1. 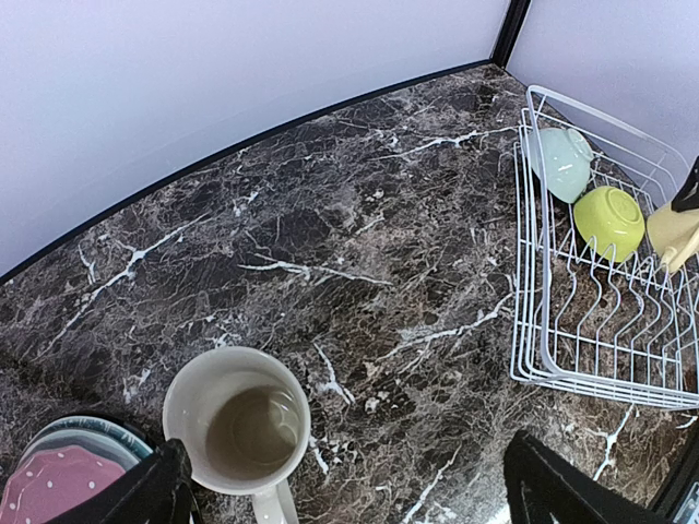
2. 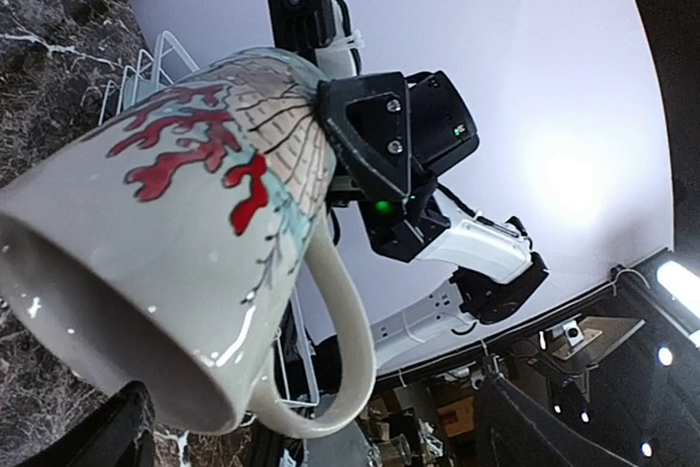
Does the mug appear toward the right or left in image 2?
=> Left.
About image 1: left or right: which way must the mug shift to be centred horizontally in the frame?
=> Right.
